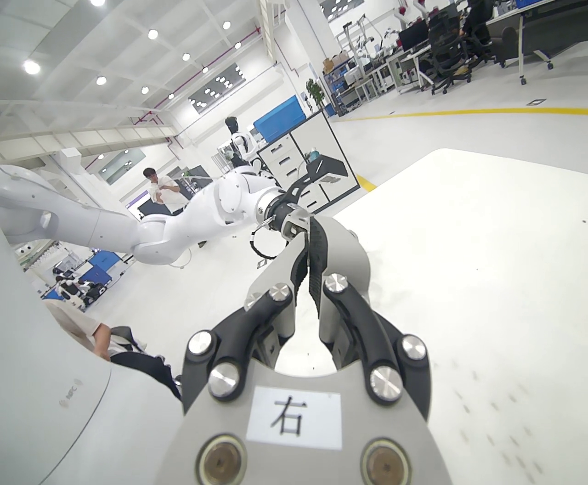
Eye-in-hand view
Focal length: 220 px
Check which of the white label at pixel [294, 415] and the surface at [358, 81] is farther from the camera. The surface at [358, 81], I'd say.
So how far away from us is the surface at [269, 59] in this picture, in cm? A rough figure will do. Estimated at 600 cm.
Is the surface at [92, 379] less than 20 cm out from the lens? no
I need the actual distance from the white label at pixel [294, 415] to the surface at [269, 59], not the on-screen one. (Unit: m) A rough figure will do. Straight line: 7.75 m.
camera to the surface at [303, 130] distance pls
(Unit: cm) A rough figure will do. Close to 197 cm.
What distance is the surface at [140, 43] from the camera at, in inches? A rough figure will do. It's 151 in away.
